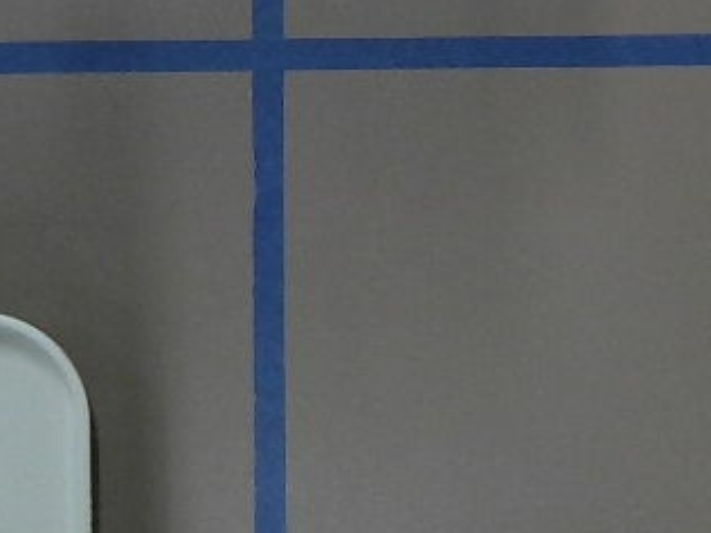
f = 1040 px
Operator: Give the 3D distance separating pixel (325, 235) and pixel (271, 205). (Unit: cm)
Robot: 2
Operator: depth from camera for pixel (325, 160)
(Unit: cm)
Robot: 34
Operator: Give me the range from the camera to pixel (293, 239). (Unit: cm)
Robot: 34
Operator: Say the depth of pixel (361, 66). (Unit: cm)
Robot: 34
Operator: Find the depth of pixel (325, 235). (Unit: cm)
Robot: 34
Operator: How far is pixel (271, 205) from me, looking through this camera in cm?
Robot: 34
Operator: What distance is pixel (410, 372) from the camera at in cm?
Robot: 35
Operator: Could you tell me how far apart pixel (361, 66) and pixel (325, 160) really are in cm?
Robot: 3
